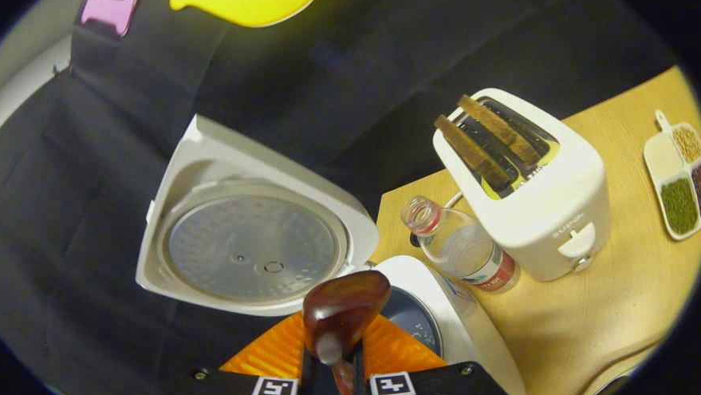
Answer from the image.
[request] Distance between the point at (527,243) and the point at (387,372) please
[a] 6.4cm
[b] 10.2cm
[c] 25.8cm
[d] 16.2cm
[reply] [d]
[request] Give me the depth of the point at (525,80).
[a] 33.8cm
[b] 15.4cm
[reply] [a]
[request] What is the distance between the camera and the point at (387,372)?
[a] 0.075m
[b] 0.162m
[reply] [a]
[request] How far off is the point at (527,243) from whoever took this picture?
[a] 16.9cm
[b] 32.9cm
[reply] [a]
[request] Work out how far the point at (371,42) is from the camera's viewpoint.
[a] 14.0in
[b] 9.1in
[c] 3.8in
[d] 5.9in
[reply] [a]
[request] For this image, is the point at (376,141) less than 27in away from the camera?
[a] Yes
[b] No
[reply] [a]
